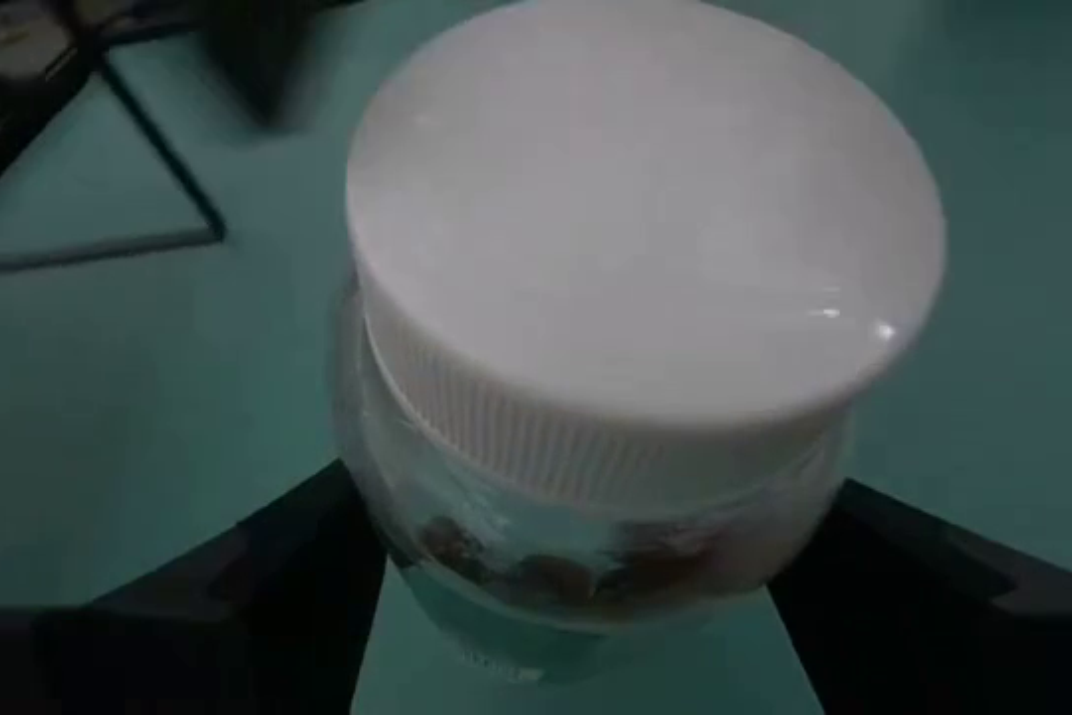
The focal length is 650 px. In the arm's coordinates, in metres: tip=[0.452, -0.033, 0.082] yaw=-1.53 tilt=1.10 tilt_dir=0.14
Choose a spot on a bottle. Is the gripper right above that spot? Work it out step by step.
Bottle: pixel (616, 338)
Where the gripper would land: (571, 475)
Offset right in the picture ≈ 0.010 m
Offset up in the picture ≈ -0.025 m, ignoring height (the point only appears above the landing spot because of the viewpoint)
Picture right, in the arm's axes = (cos(yaw), sin(yaw)) = (cos(-1.53), sin(-1.53)) = (0.041, -0.999)
Picture up, in the arm's axes = (-sin(yaw), cos(yaw)) = (0.999, 0.041)
Move = offset right × picture right + offset up × picture up = 0.010 × (0.041, -0.999) + (-0.025) × (0.999, 0.041) = (-0.025, -0.011) m
Goal = tip + move = (0.452, -0.033) + (-0.025, -0.011) = (0.427, -0.044) m
Distance to move = √((-0.025)² + (-0.011)²) = 0.027 m
Lined up (within 0.02 m)? 0.027 ≥ 0.02, so no
